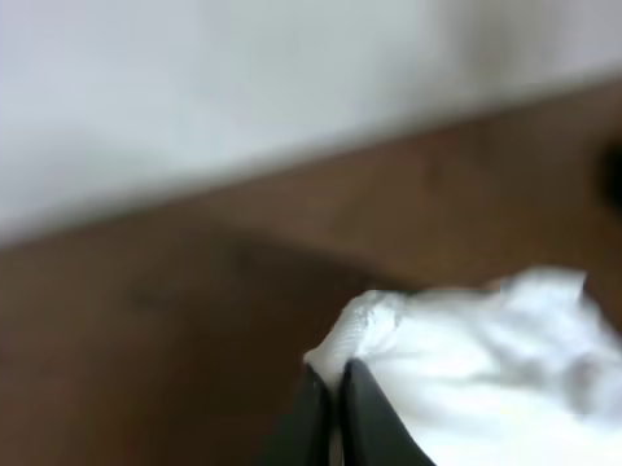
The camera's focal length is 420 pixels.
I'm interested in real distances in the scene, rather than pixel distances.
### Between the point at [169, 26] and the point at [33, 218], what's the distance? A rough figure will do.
roughly 213 millimetres

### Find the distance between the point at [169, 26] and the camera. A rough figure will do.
roughly 305 millimetres

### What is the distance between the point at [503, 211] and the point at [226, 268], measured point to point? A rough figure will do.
roughly 318 millimetres

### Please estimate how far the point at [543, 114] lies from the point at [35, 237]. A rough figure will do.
roughly 651 millimetres

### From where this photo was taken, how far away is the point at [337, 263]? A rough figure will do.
roughly 412 millimetres

